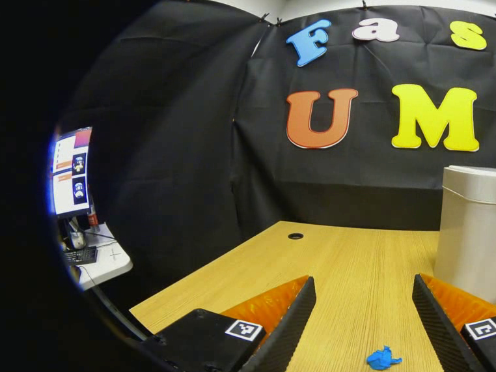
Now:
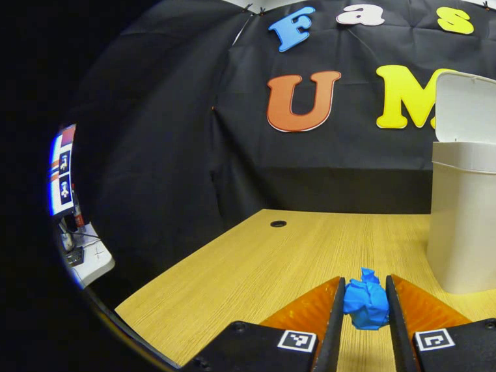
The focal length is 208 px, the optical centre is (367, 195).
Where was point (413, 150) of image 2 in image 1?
[426, 170]
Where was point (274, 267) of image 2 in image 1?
[291, 278]
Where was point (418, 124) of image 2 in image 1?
[432, 144]
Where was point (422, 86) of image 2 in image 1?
[436, 106]
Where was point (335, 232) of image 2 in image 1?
[350, 247]
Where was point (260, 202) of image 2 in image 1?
[278, 215]
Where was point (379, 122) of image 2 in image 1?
[394, 142]
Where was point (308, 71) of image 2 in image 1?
[326, 88]
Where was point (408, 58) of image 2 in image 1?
[422, 76]
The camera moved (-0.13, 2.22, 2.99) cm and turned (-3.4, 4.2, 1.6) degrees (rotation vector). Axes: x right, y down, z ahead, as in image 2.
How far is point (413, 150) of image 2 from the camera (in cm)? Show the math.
Match in image 1: (426, 170)
Lens distortion: too large to triangulate
Estimated depth ≈ 68.7 cm
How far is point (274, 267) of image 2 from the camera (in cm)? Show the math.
Match in image 1: (291, 278)
Lens distortion: too large to triangulate
Estimated depth ≈ 35.3 cm
